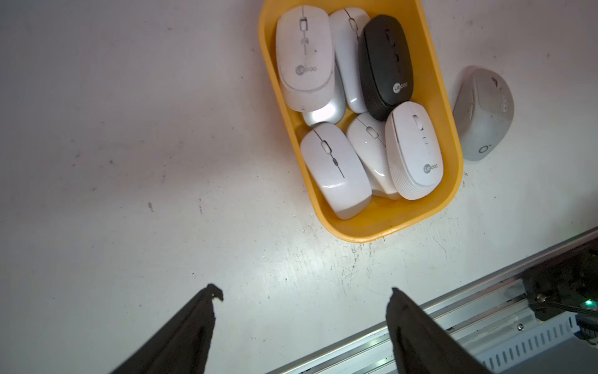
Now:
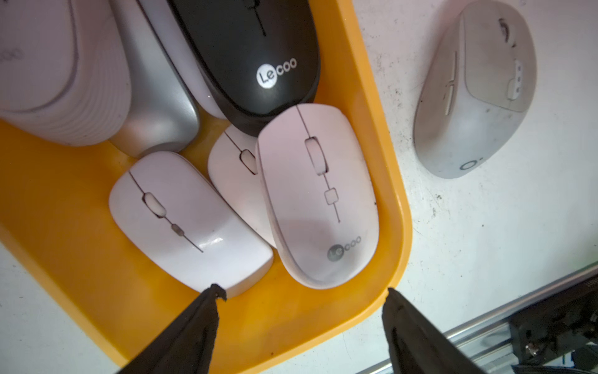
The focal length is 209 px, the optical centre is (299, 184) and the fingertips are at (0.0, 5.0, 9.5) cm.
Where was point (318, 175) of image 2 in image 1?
[419, 130]
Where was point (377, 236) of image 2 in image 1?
[442, 171]
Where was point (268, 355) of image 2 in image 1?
[388, 227]
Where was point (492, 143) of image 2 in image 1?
[495, 136]
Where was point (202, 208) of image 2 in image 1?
[347, 152]
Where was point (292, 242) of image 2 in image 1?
[407, 159]
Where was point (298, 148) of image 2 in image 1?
[410, 118]
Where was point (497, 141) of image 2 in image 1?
[497, 135]
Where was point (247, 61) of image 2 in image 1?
[390, 80]
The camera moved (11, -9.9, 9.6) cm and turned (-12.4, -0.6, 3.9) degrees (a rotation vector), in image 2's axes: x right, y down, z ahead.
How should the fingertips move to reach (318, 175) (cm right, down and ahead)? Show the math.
Same point in image 1: (419, 130)
Lens distortion: small
With the camera's turn undone = (419, 130) rotated by (12.4, 0.6, -3.9) degrees = (427, 68)
Parallax in x = 427 − 318 = 109 px
Pixels from centre = 427 − 299 = 128 px
Depth = (focal length × move right − pixels from centre × move ahead) / parallax = (209 × 11 − 128 × 9.6) / 109 = (2299 − 1228.8) / 109 = 1070.2 / 109 = 9.8 cm
Right of the camera = (x − centre x) × depth / focal length = (318 − 299) × 9.8 / 209 = 0.9 cm
Down from the camera = (y − centre y) × depth / focal length = (175 − 184) × 9.8 / 209 = -0.4 cm
From the fingertips = (right, down, depth) − fingertips = (0.9, -0.4, 9.8) − (0.0, 5.0, 9.5) = (0.9, -5.4, 0.3) cm
Would the fingertips close on that exact spot? no
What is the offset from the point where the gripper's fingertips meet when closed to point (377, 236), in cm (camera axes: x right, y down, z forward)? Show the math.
Same point in image 1: (442, 171)
Lens distortion: small
With the camera's turn undone = (442, 171) rotated by (12.4, 0.6, -3.9) degrees = (449, 113)
Parallax in y = 113 − 236 = -123 px
Pixels from centre = 113 − 184 = -71 px
Depth = (focal length × move down − pixels from centre × move ahead) / parallax = (209 × (-9.9) − (-71) × 9.6) / (-123) = (-2069.1 − (-681.6)) / (-123) = -1387.5 / (-123) = 11.3 cm
Right of the camera ≈ 4.2 cm
Down from the camera ≈ 2.6 cm
From the fingertips = (right, down, depth) − fingertips = (4.2, 2.6, 11.3) − (0.0, 5.0, 9.5) = (4.2, -2.4, 1.8) cm
Would the fingertips close on that exact spot? no
